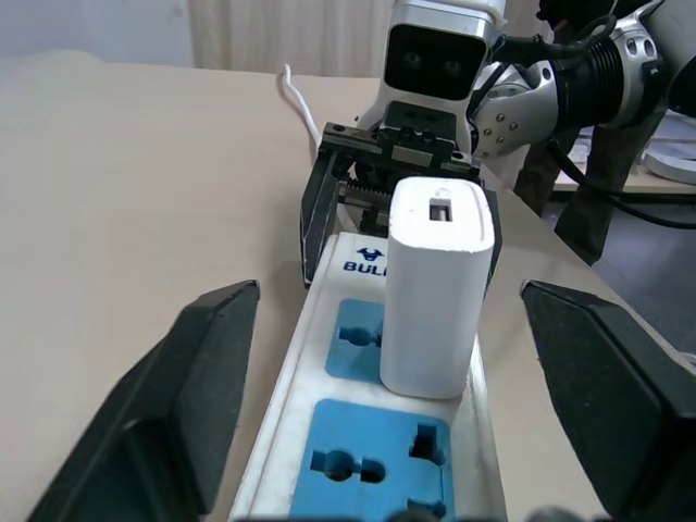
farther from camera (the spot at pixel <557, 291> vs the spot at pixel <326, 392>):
the spot at pixel <326, 392>
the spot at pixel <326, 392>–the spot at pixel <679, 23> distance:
305 millimetres
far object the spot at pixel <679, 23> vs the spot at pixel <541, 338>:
the spot at pixel <679, 23>
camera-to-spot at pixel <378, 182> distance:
221 millimetres
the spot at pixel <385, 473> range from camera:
92 millimetres
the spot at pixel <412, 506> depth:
89 millimetres
